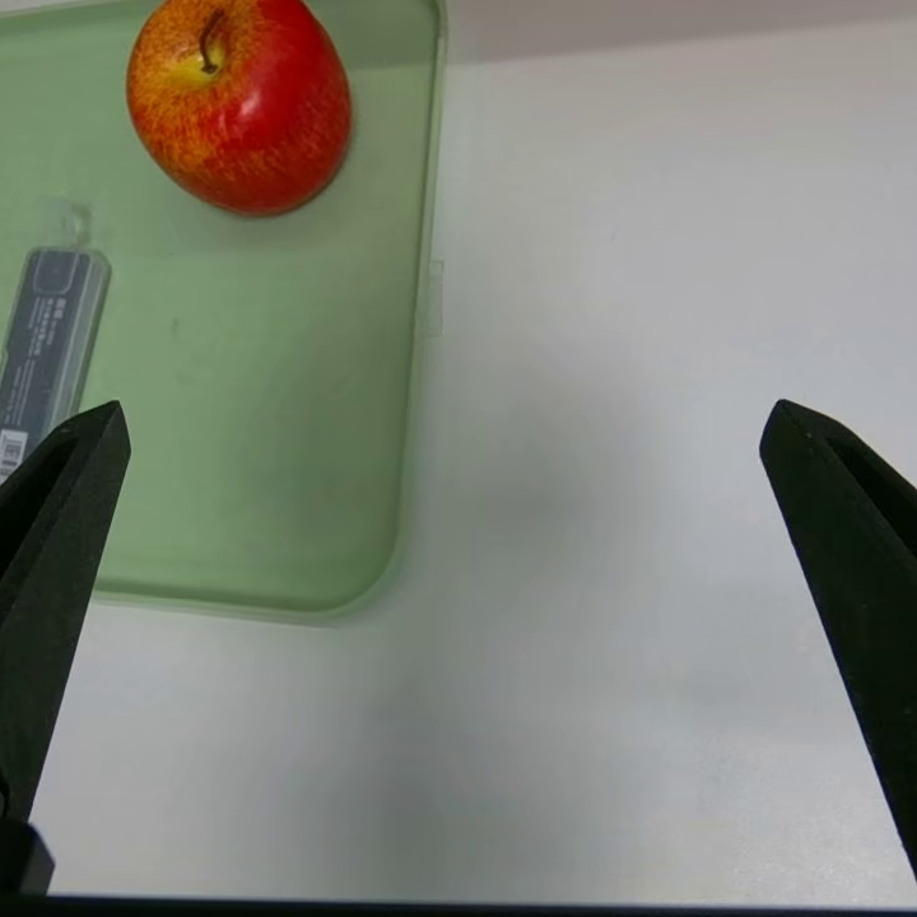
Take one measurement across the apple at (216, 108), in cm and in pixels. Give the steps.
Actual span ≈ 8.0 cm
Edges: (129, 108), (350, 108)
Span in the image = 350 - 129 = 221 px
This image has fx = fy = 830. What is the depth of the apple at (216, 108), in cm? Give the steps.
Distance = focal length * actual span / span in the image = 830 * 8.0 / 221 = 30.0 cm
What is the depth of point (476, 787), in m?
0.280
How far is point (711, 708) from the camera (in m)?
0.265
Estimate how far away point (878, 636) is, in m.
0.089
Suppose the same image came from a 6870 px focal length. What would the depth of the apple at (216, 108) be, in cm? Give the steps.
Distance = focal length * actual span / span in the image = 6870 * 8.0 / 221 = 248.7 cm
